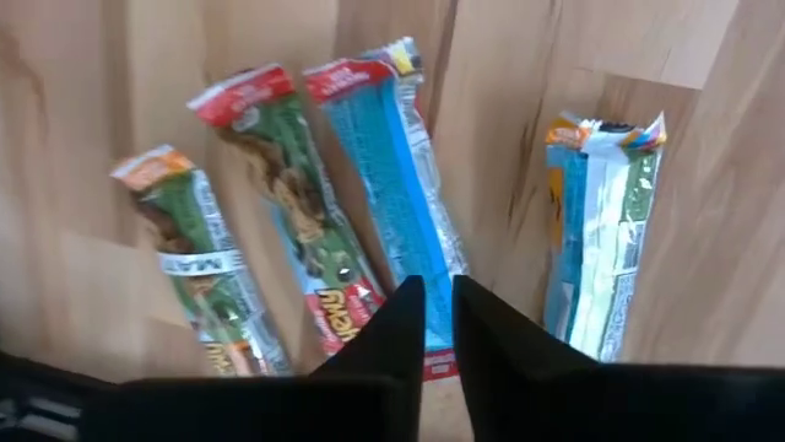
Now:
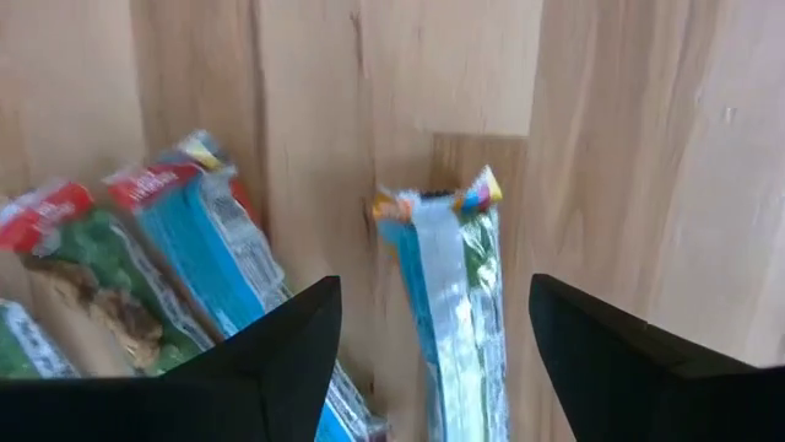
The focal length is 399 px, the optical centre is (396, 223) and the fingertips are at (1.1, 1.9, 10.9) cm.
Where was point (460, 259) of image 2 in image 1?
[621, 191]
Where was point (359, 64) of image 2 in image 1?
[552, 4]
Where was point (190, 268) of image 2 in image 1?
[371, 161]
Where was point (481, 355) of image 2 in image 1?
[615, 285]
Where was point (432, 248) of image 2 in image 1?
[599, 177]
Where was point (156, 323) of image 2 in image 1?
[321, 208]
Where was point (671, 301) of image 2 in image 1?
out of view
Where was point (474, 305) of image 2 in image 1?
[620, 235]
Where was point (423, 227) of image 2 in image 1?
[595, 157]
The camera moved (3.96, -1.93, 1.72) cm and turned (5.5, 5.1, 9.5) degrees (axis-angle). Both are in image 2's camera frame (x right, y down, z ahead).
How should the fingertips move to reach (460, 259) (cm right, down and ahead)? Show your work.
Match in image 1: (621, 191)
Lens distortion: small
Corrected for the turn = (621, 191) rotated by (-5.5, -5.1, -9.5) degrees = (570, 198)
Disparity in x = 570 - 460 = 110 px
Pixels from centre = 570 - 396 = 174 px
Depth = (focal length · move right - pixels from centre · move ahead) / disparity = (399 · 3.96 - 174 · 1.72) / 110 = (1580.04 - 299.28) / 110 = 1280.76 / 110 = 11.6 cm
Right of the camera = (x - centre x) · depth / focal length = (460 - 396) · 11.6 / 399 = 1.9 cm
Down from the camera = (y - centre y) · depth / focal length = (259 - 223) · 11.6 / 399 = 1.0 cm
From the fingertips = (right, down, depth) - fingertips = (1.9, 1.0, 11.6) - (1.1, 1.9, 10.9) = (0.8, -0.9, 0.7) cm
Between the fingers? maybe
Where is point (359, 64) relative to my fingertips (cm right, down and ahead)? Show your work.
Match in image 1: (552, 4)
Lens distortion: small
Corrected for the turn = (552, 4) rotated by (-5.5, -5.1, -9.5) degrees = (474, 38)
Disparity in x = 474 - 359 = 115 px
Pixels from centre = 474 - 396 = 78 px
Depth = (focal length · move right - pixels from centre · move ahead) / disparity = (399 · 3.96 - 78 · 1.72) / 115 = (1580.04 - 134.16) / 115 = 1445.88 / 115 = 12.6 cm
Right of the camera = (x - centre x) · depth / focal length = (359 - 396) · 12.6 / 399 = -1.2 cm
Down from the camera = (y - centre y) · depth / focal length = (64 - 223) · 12.6 / 399 = -5.0 cm
From the fingertips = (right, down, depth) - fingertips = (-1.2, -5.0, 12.6) - (1.1, 1.9, 10.9) = (-2.3, -6.9, 1.7) cm
Between the fingers? no
